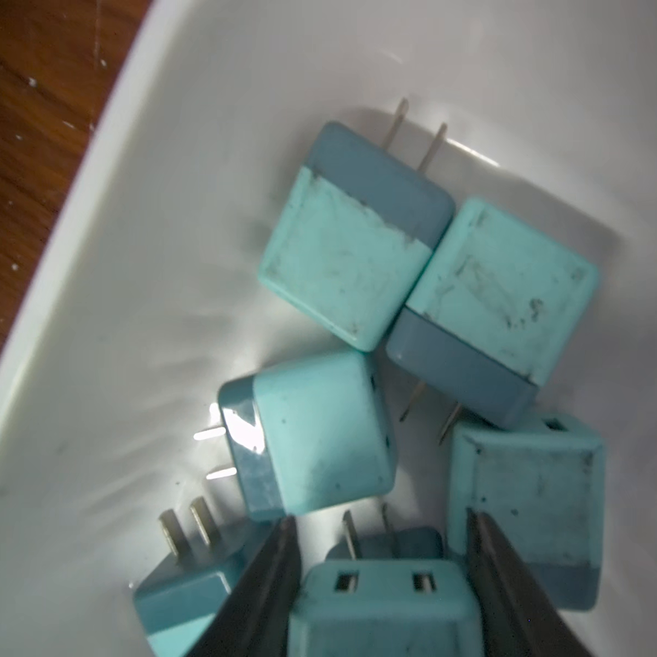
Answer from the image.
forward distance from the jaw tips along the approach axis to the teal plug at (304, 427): 1.6 cm
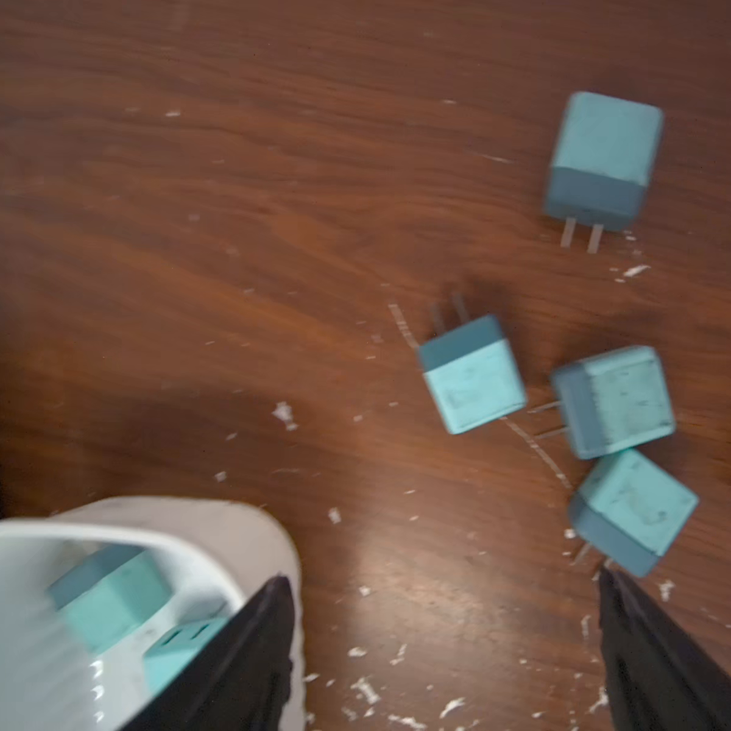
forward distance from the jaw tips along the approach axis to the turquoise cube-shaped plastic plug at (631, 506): 8.4 cm
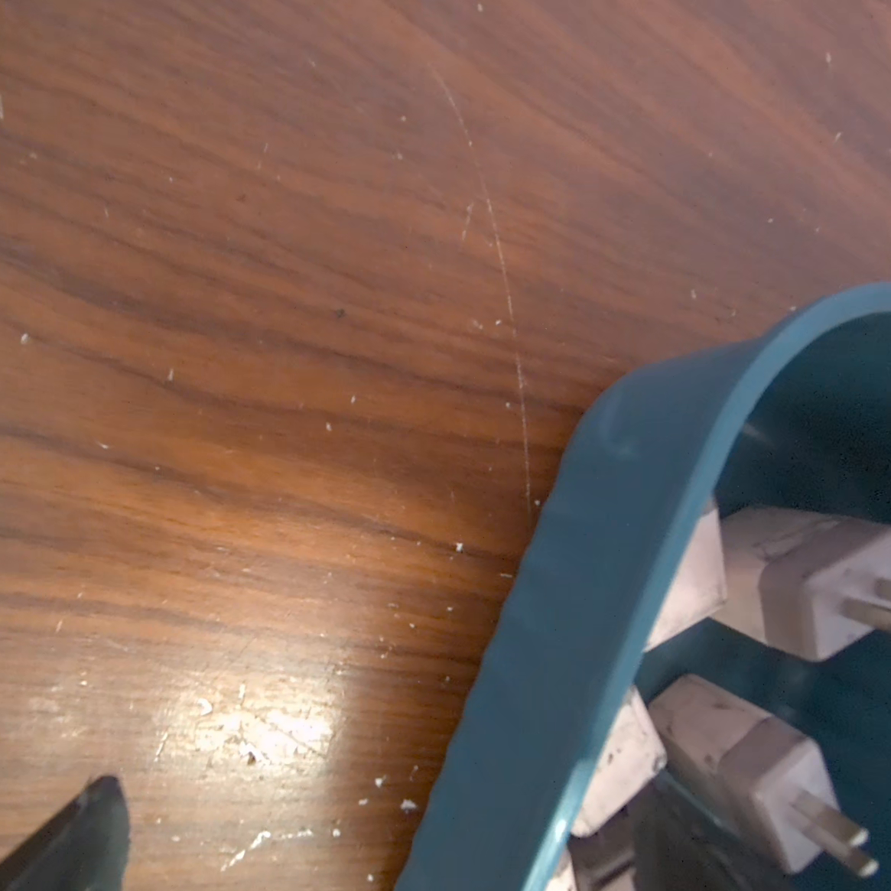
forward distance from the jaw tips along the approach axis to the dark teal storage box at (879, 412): 8.2 cm
